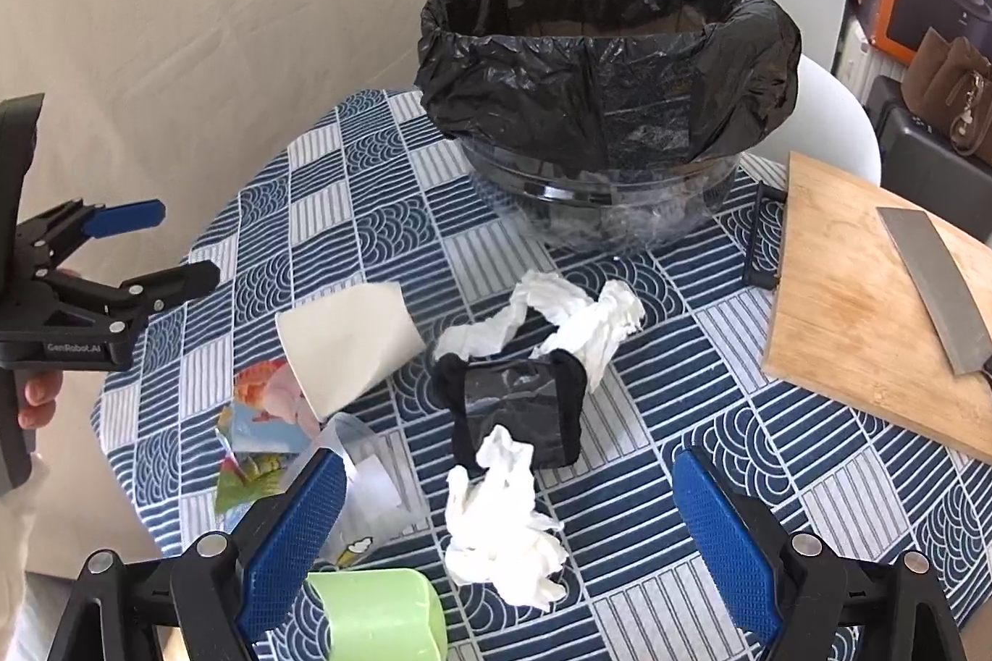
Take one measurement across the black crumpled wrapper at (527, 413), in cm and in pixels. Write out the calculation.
Physical size: about 7.0 cm
Opposite edges: (451, 416), (582, 412)
Size in pixels = sqrt((582 - 451)^2 + (416 - 412)^2) = 131 px
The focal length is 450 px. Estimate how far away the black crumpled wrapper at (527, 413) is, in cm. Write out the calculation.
Depth = focal length * physical size / size in pixels = 450 * 7.0 / 131 = 24.0 cm
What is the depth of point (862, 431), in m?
0.23
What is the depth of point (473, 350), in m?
0.30
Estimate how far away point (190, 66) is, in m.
0.47
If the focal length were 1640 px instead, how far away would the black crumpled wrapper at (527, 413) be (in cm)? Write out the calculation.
Depth = focal length * physical size / size in pixels = 1640 * 7.0 / 131 = 87.6 cm
